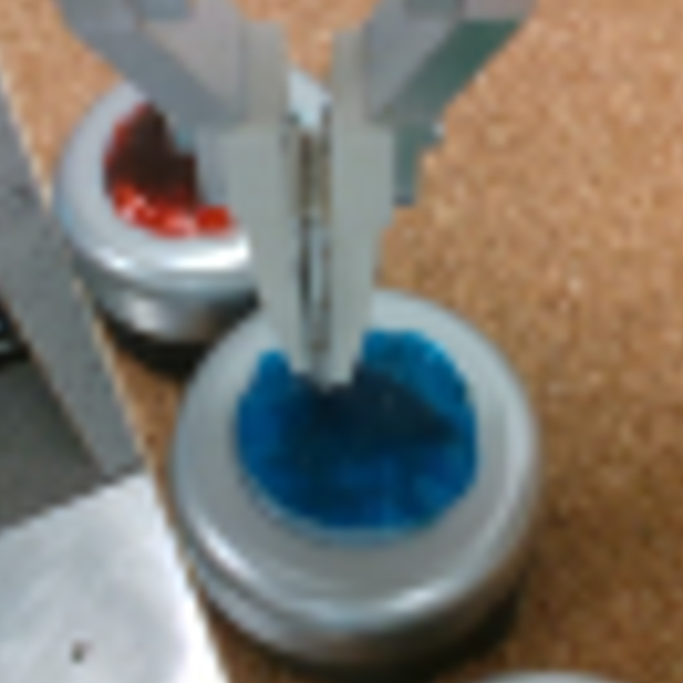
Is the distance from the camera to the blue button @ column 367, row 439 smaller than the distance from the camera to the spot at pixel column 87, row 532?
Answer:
Yes
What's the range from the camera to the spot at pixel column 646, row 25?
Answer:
29.2 centimetres
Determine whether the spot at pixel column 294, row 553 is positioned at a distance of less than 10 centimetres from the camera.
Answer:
No
